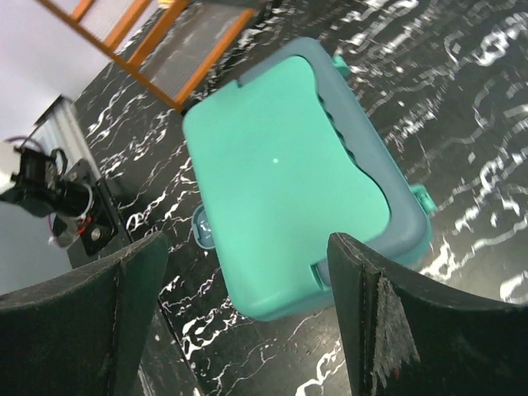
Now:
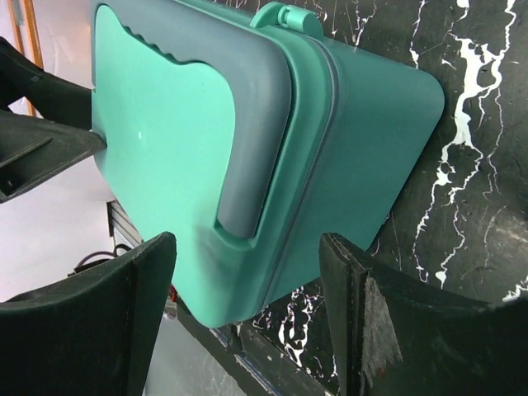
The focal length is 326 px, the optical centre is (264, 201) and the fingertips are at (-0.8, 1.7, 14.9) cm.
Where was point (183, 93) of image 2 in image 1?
[345, 182]
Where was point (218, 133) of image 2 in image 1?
[358, 225]
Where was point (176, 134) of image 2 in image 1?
[318, 194]
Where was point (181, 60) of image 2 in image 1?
[360, 167]
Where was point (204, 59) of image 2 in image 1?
[380, 185]
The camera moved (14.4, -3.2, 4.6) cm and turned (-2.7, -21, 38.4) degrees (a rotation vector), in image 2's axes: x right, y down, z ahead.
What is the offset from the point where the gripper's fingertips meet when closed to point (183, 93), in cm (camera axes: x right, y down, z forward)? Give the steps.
Match in image 1: (345, 182)
Lens distortion: small
With the camera's turn undone = (345, 182) rotated by (2.7, 21, -38.4) degrees = (440, 66)
Parallax in x = 440 − 183 = 257 px
Pixels from centre = 440 − 264 = 176 px
Depth = (focal length × move right − pixels from centre × move ahead) / parallax = (326 × 14.4 − 176 × 4.6) / 257 = (4694.4 − 809.6) / 257 = 3884.8 / 257 = 15.1 cm
Right of the camera = (x − centre x) × depth / focal length = (183 − 264) × 15.1 / 326 = -3.8 cm
Down from the camera = (y − centre y) × depth / focal length = (93 − 201) × 15.1 / 326 = -5.0 cm
Offset = (right, down, depth) − fingertips = (-3.8, -5.0, 15.1) − (-0.8, 1.7, 14.9) = (-3.0, -6.7, 0.2) cm
Between the fingers? no
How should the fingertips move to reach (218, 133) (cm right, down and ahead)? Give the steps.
Match in image 1: (358, 225)
Lens distortion: small
With the camera's turn undone = (358, 225) rotated by (2.7, 21, -38.4) degrees = (488, 93)
Parallax in x = 488 − 218 = 270 px
Pixels from centre = 488 − 264 = 224 px
Depth = (focal length × move right − pixels from centre × move ahead) / parallax = (326 × 14.4 − 224 × 4.6) / 270 = (4694.4 − 1030.4) / 270 = 3664 / 270 = 13.6 cm
Right of the camera = (x − centre x) × depth / focal length = (218 − 264) × 13.6 / 326 = -1.9 cm
Down from the camera = (y − centre y) × depth / focal length = (133 − 201) × 13.6 / 326 = -2.8 cm
Offset = (right, down, depth) − fingertips = (-1.9, -2.8, 13.6) − (-0.8, 1.7, 14.9) = (-1.1, -4.5, -1.3) cm
Between the fingers? no
